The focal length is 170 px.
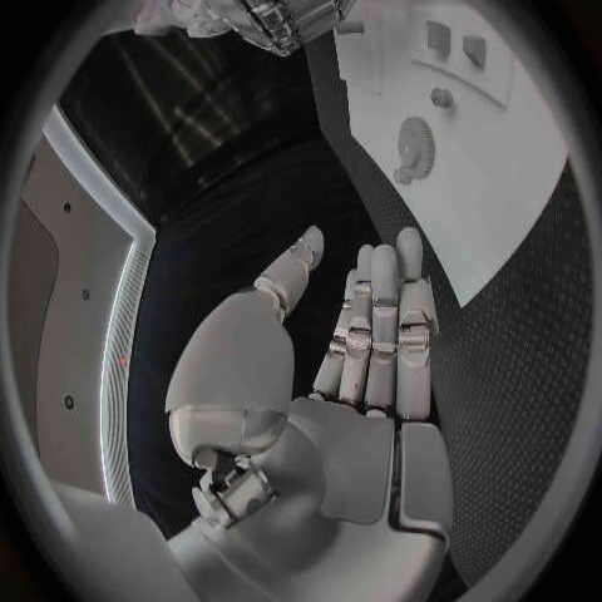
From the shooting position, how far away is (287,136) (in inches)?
46.53

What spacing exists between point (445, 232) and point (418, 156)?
3.18 inches

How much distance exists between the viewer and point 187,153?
3.269 feet

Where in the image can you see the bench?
[470,197]

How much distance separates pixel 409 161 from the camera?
160mm

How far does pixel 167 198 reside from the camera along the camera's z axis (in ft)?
4.085

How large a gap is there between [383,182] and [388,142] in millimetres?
82

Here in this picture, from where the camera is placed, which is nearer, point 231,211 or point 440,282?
point 440,282

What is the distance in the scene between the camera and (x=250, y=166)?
4.378 ft

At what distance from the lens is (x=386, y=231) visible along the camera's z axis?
0.352 meters

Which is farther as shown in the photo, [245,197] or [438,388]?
[245,197]

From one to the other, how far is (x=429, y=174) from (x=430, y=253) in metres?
0.091

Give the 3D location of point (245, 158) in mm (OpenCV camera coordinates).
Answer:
(-520, -1022, 1264)

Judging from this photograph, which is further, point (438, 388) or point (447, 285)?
point (438, 388)

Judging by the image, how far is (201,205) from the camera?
1361mm

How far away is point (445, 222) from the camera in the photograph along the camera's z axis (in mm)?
150

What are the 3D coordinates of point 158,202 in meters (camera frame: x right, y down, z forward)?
(-1.418, -0.776, 1.197)

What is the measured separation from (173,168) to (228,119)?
0.610 meters
